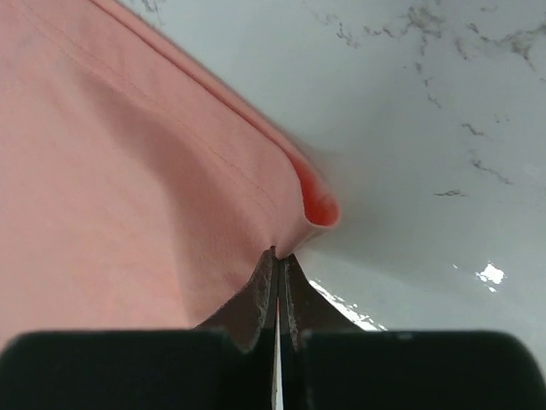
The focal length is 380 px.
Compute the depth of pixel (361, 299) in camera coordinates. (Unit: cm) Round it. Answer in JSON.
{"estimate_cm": 15}
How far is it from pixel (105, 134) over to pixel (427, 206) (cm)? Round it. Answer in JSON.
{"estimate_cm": 15}
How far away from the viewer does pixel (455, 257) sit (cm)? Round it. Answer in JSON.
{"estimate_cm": 13}
